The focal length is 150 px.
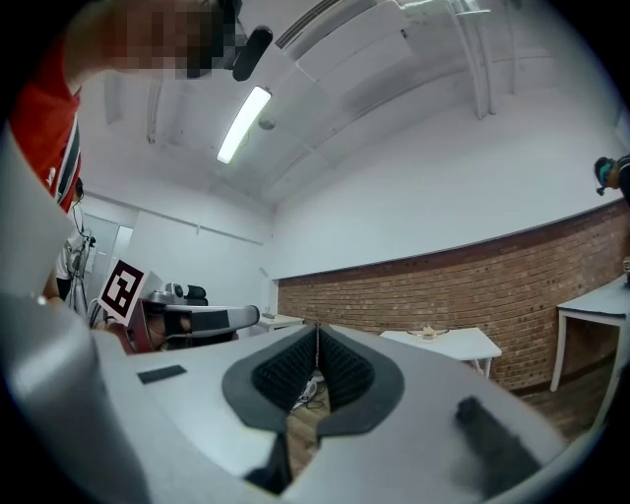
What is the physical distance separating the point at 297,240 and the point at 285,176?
1240mm

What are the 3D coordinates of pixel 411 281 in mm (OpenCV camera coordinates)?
(942, 290, 1318)

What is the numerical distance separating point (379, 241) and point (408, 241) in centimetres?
29.8

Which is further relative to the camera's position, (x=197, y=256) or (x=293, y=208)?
(x=293, y=208)

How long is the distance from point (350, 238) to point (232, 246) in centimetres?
214.7

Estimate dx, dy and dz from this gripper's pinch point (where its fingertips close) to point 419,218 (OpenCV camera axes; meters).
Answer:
(1.002, -0.381, 1.149)

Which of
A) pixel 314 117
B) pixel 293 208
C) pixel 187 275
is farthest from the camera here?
pixel 293 208

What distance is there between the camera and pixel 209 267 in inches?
86.91

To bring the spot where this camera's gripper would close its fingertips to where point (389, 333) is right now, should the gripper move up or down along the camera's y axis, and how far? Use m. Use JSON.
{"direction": "down", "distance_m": 0.683}

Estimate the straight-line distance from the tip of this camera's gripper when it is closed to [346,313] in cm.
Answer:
182.2

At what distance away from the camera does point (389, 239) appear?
1439 mm

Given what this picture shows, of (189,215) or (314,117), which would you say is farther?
(189,215)

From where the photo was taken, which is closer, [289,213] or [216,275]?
[216,275]

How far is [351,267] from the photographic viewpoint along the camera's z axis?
5.584 ft

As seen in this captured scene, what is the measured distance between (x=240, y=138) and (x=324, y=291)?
92.95 inches

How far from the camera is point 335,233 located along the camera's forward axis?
1.965 m

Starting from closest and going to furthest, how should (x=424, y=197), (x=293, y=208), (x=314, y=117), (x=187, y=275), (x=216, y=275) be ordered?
(x=424, y=197) < (x=314, y=117) < (x=187, y=275) < (x=216, y=275) < (x=293, y=208)

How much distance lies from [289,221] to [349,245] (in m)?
1.500

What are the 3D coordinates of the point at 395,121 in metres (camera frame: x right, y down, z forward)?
(1.044, -1.743, 1.468)

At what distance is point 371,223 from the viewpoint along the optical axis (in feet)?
5.310

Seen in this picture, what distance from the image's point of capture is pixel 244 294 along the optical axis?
100.16 inches

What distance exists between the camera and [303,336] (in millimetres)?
91

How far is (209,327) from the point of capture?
0.426 ft

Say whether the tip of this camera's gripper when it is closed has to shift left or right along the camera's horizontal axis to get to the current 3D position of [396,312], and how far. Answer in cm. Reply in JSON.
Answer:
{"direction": "right", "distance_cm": 81.0}

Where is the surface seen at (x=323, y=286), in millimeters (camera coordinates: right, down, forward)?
(92, 505, 2102)

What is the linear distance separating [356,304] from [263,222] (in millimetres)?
2543

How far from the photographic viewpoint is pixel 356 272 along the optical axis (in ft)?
5.858
